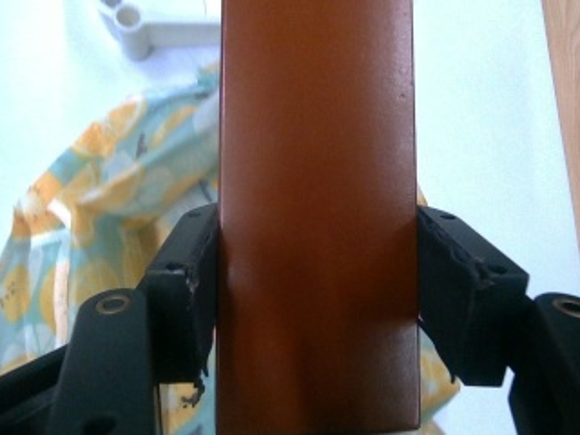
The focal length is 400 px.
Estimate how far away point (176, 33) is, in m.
0.236
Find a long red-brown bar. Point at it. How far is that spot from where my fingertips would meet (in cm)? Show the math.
Where the fingertips would meet: at (307, 240), depth ~ 11.2 cm
Long red-brown bar: at (318, 310), depth ~ 7.9 cm
Forward = object depth - fingertip depth = 7.9 - 11.2 = -3.3 cm
Right of the fingertips ~ 0.0 cm
Down from the fingertips ~ 1.2 cm
Total distance = sqrt(forward**2 + right**2 + down**2) = sqrt((-3.3)**2 + 0.0**2 + 1.2**2) = 3.5 cm
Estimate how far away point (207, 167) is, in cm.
19.9
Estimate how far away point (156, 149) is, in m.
0.170
